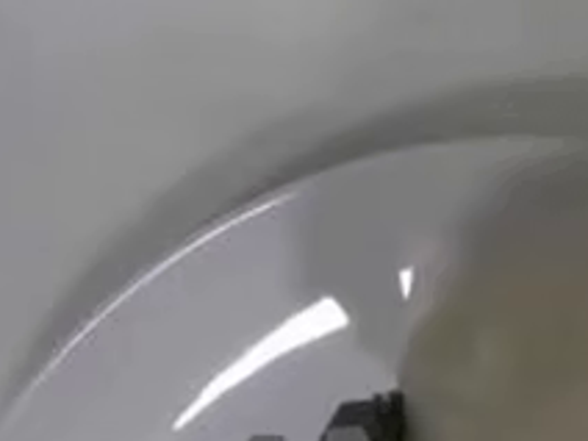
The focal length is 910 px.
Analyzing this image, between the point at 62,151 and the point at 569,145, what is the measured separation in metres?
0.15

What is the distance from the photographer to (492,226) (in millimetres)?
225

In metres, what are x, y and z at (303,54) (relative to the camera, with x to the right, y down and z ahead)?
(0.004, -0.048, 0.266)

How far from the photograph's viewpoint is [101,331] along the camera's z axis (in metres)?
0.24

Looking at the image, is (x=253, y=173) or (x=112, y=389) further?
(x=253, y=173)

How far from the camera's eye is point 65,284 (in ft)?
0.91

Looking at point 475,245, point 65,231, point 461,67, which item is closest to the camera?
point 475,245

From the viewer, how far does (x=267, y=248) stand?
0.24 metres

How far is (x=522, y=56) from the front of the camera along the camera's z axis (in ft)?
0.82

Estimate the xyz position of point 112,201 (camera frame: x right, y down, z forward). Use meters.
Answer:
(-0.049, -0.006, 0.275)

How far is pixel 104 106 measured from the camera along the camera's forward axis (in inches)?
10.95

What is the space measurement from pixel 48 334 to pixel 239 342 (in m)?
0.06

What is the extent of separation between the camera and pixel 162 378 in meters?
0.24

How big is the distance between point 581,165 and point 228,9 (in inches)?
4.50

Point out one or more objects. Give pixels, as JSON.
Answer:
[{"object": "bun", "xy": [553, 331]}]

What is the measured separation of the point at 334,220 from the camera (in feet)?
0.76

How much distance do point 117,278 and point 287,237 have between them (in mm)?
61

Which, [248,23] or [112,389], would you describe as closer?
[112,389]
